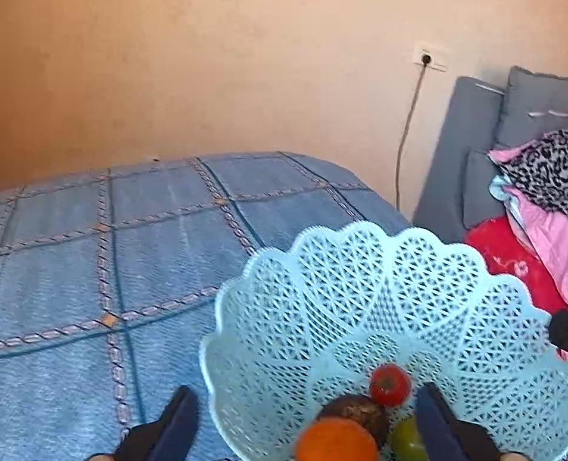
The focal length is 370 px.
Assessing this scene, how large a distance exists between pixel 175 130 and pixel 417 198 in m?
1.10

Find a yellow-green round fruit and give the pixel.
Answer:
[409, 439]

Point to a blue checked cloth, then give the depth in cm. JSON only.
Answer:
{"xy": [43, 270], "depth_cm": 27.2}

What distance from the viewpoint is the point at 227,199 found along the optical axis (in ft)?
1.30

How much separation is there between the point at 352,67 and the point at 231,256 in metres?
1.08

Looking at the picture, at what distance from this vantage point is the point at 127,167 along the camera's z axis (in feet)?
1.54

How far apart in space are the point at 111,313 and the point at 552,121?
171.4 cm

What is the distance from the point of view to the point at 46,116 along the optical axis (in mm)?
877

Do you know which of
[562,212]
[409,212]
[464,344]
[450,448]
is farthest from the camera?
[409,212]

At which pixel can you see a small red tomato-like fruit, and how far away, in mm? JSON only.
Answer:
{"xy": [389, 384], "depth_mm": 189}

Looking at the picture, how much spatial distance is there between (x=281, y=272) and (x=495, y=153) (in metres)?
1.40

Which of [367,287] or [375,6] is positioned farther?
[375,6]

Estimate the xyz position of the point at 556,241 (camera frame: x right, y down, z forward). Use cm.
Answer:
(94.5, -0.5, 102.1)

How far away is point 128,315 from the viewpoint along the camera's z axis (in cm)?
24.6

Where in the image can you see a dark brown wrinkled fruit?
[355, 413]

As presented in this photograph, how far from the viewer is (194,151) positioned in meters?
1.14

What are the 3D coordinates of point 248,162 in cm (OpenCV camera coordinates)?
(-4.8, -9.3, 49.4)

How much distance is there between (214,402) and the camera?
146 millimetres

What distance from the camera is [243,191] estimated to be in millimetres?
415

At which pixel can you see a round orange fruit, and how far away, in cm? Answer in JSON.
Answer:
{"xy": [336, 457], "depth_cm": 13.1}

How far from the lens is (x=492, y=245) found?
125.5 cm

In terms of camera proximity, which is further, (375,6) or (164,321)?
(375,6)
